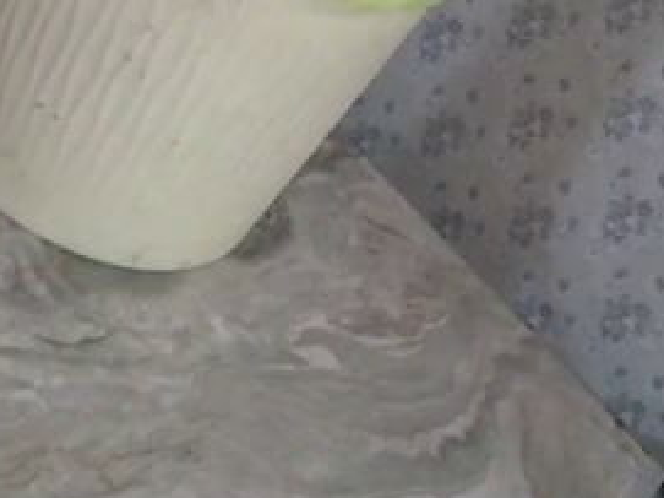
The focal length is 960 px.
Question: which of point (x=650, y=109) and point (x=253, y=94) does the camera see from farther away
Answer: Point (x=650, y=109)

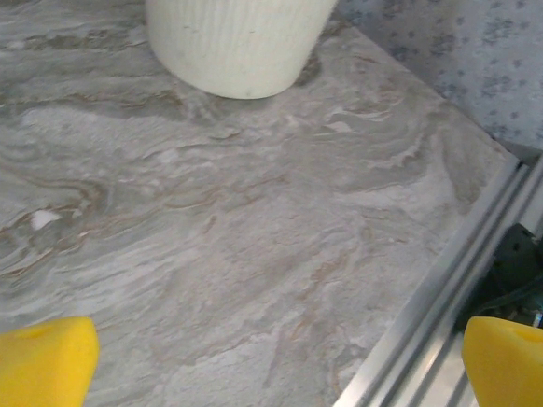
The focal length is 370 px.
Question: which of point (x=299, y=24) and point (x=18, y=385) does the camera see from farther away
Answer: Point (x=299, y=24)

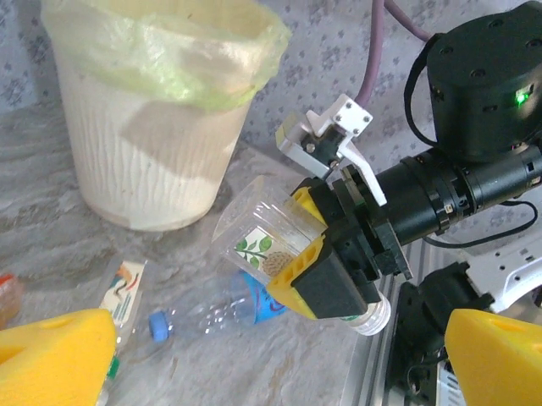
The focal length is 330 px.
Question: which of point (x=493, y=217) and point (x=312, y=331) does the camera see from farther away
Answer: Point (x=493, y=217)

